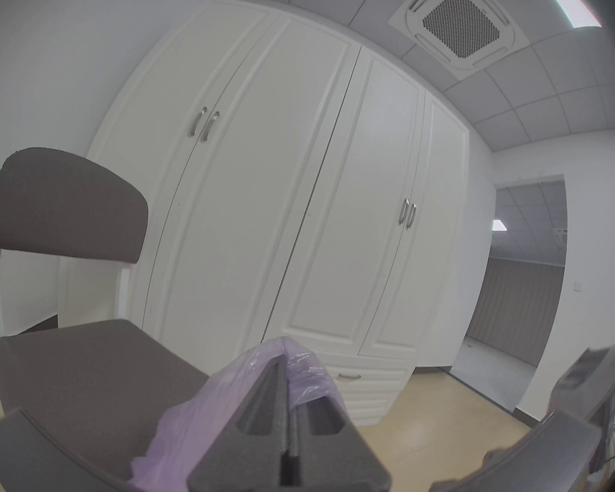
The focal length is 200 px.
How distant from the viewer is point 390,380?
78.0cm

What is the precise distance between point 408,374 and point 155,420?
105.7 centimetres

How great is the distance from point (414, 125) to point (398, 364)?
109.5 cm

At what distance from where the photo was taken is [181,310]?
1.684 feet

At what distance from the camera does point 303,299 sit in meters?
0.63

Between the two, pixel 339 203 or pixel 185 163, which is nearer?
pixel 185 163

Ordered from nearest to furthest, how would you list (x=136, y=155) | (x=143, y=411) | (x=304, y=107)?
1. (x=143, y=411)
2. (x=136, y=155)
3. (x=304, y=107)

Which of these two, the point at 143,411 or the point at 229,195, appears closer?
the point at 143,411

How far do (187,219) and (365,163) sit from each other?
24.73 inches

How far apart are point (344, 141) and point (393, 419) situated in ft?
4.90

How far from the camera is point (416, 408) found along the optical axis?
3.378ft

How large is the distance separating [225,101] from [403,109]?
2.435 feet

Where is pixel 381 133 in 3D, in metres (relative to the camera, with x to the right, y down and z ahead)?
(0.300, -0.447, 0.704)

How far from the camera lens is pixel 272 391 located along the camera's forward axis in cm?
5.8

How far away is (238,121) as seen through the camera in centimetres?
54.4

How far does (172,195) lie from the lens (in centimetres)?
49.4

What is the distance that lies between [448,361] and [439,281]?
1.83m

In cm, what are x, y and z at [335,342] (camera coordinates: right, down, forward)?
(10.8, 35.9, 67.7)

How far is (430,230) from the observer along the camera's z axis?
0.80 metres

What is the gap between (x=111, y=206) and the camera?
311 millimetres

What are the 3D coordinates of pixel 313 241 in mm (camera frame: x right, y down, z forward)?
(20, -14, 633)

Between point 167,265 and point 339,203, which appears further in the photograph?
point 339,203

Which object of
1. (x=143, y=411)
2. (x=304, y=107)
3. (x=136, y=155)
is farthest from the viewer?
(x=304, y=107)
